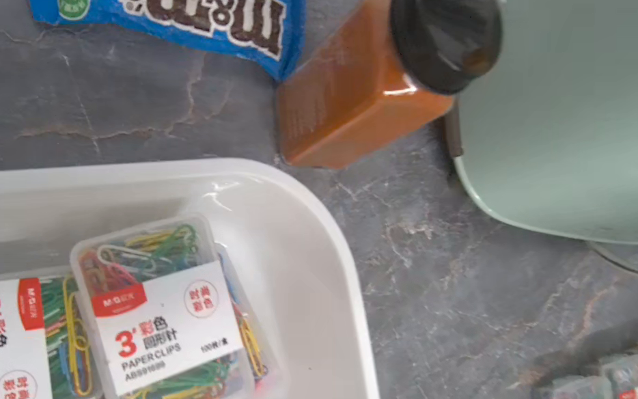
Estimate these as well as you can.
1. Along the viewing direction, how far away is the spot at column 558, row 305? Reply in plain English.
It's about 0.353 m away.
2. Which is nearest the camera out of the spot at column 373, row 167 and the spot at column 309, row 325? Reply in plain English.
I'd say the spot at column 309, row 325.
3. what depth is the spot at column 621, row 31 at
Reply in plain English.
Close to 0.232 m.
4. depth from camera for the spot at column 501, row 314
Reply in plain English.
I'd estimate 0.320 m.
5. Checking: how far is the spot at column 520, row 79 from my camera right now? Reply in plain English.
0.269 m from the camera.
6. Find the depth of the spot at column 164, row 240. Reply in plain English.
Looks like 0.161 m.
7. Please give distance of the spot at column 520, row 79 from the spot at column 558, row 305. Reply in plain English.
That's roughly 0.171 m.
